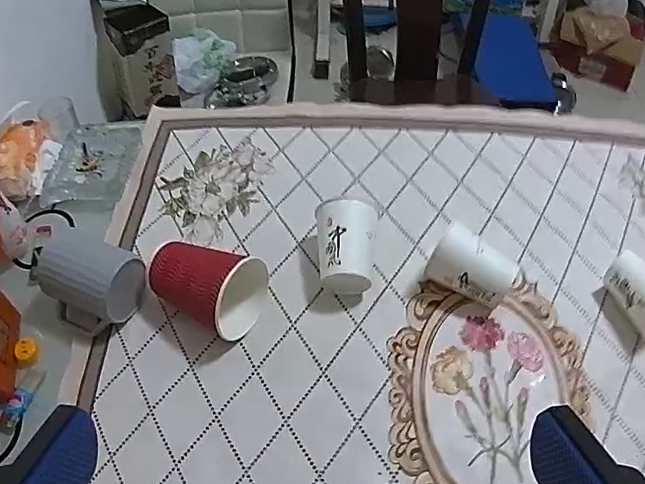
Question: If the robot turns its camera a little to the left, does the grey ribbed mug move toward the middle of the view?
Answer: yes

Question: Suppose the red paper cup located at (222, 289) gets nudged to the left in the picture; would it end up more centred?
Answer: no

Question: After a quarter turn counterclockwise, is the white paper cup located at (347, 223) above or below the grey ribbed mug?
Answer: above

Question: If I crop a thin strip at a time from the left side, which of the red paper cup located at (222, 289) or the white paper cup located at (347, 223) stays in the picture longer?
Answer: the white paper cup

